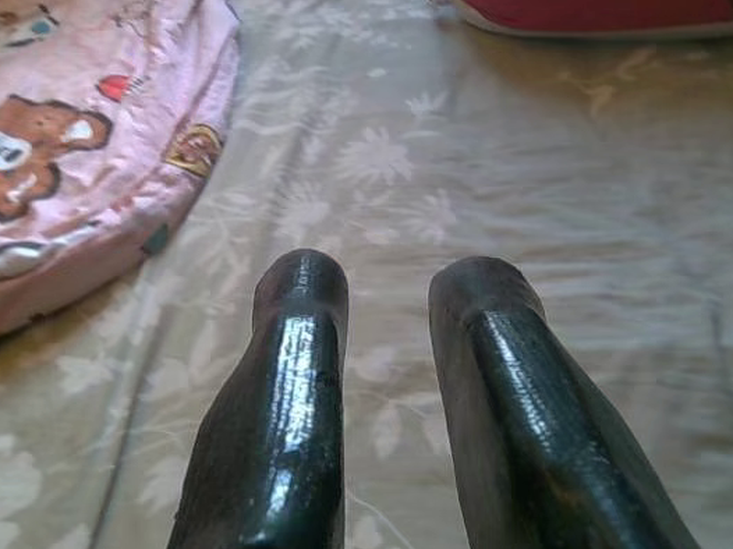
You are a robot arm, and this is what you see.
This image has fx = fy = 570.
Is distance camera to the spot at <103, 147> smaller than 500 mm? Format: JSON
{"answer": false}
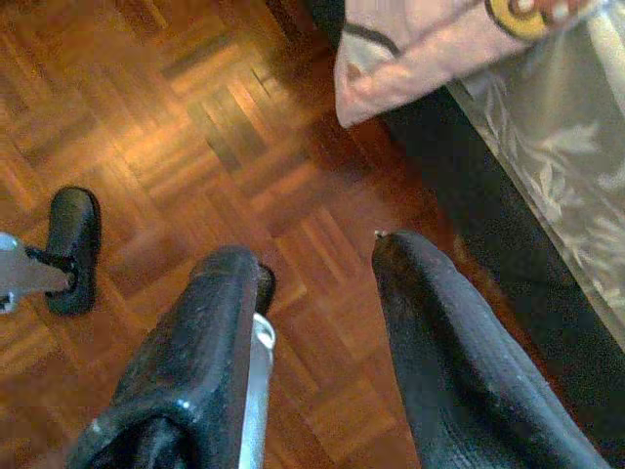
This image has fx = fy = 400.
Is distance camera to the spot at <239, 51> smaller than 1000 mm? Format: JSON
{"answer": true}
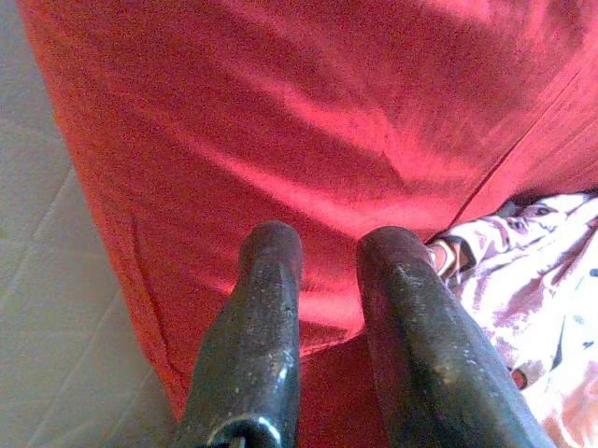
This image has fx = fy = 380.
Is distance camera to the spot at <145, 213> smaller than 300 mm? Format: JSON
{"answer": true}
